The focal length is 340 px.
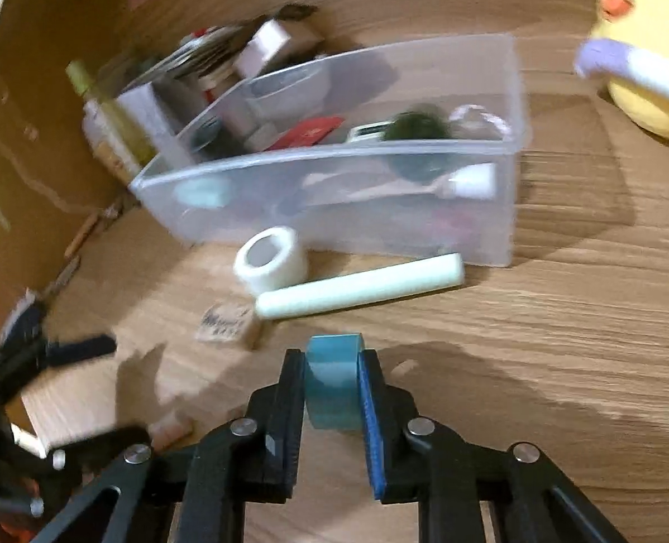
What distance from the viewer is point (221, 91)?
0.333m

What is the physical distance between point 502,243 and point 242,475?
5.48 inches

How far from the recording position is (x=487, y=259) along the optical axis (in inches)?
6.22

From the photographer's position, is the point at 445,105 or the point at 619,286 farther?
the point at 445,105

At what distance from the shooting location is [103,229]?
41.7 cm

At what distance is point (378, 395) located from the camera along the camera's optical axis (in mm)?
87

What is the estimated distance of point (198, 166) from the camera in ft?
0.604

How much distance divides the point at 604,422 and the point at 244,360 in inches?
6.97

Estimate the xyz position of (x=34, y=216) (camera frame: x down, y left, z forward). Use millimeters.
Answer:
(-82, 437, 357)

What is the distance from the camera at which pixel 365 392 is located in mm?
90

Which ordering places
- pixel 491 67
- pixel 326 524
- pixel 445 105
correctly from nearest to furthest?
pixel 326 524
pixel 491 67
pixel 445 105

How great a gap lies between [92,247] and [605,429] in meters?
0.551

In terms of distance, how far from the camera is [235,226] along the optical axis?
0.745 feet

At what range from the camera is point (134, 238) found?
1.143 ft

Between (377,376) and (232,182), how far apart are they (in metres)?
0.136

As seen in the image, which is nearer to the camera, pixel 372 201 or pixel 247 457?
pixel 247 457

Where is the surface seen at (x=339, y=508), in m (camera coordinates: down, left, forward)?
(0.094, -0.002, 0.113)

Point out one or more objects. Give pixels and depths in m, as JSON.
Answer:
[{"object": "teal tape roll", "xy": [333, 380], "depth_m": 0.110}, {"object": "bin", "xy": [500, 217], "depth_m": 0.133}]
